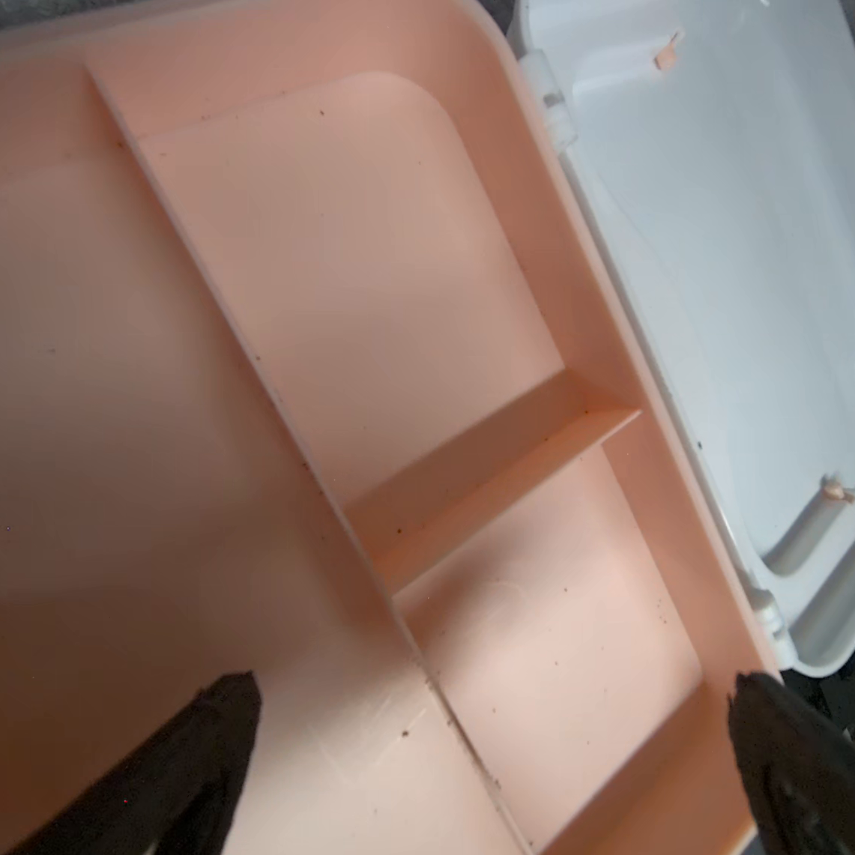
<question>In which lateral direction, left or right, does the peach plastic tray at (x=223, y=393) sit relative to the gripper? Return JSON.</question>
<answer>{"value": "left"}</answer>
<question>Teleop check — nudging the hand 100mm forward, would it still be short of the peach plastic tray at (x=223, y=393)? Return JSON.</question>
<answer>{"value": false}</answer>
